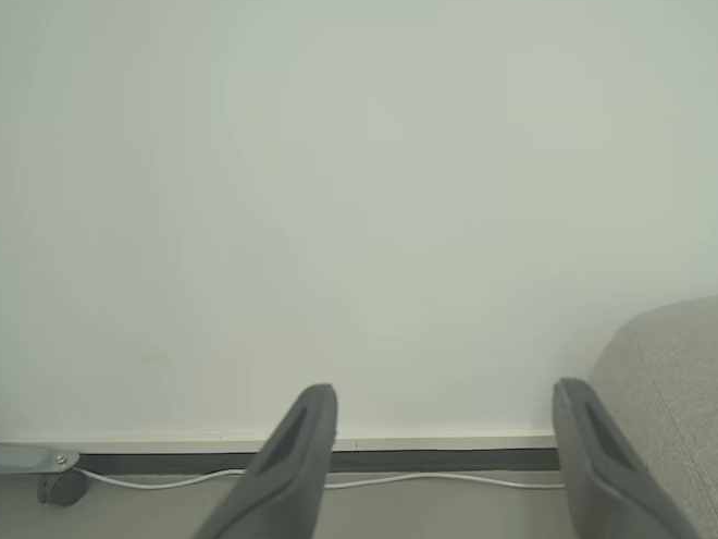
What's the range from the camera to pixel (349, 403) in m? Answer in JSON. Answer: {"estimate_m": 0.773}
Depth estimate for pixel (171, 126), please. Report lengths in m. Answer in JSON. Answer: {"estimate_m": 0.654}
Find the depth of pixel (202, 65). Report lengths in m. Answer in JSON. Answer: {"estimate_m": 0.619}
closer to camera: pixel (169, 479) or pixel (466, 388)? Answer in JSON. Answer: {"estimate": "pixel (466, 388)"}
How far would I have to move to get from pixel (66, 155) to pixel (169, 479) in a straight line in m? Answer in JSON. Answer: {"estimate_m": 0.499}
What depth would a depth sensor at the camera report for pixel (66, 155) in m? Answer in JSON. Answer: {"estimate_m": 0.693}
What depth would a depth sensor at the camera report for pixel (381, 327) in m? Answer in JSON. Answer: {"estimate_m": 0.711}
